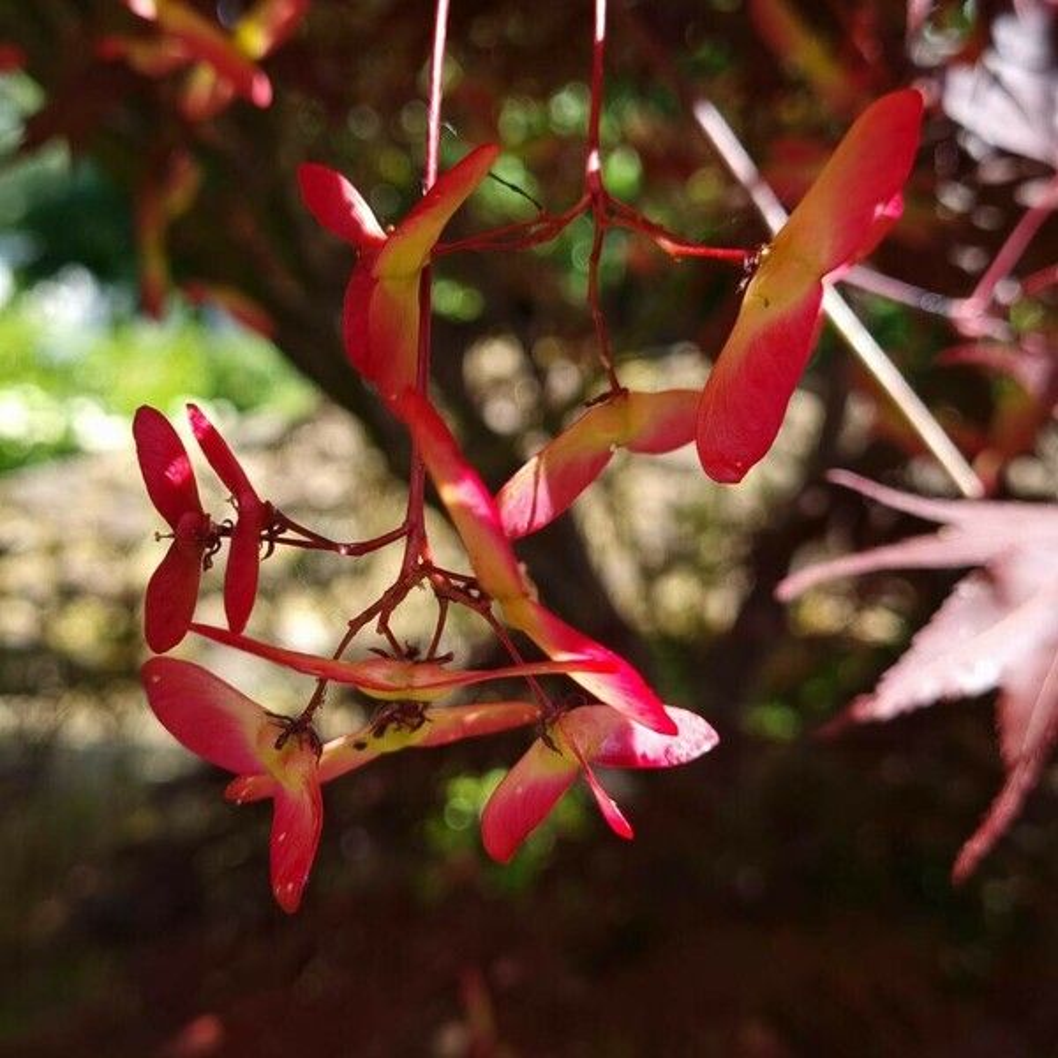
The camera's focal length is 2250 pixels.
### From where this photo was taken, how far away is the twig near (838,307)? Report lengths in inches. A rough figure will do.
~8 in

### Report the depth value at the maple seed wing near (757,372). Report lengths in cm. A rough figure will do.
~14 cm

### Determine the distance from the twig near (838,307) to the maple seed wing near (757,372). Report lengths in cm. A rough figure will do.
~7 cm

